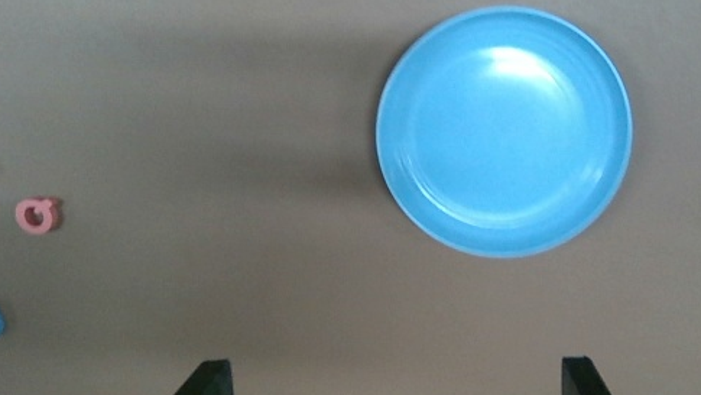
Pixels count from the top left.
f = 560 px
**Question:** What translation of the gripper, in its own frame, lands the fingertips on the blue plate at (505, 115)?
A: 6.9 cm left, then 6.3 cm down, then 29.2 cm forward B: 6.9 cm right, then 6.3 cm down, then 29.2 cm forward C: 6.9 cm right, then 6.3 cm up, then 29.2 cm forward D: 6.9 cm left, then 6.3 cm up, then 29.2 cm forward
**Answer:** C

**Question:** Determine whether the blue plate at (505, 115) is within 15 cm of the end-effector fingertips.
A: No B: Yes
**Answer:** A

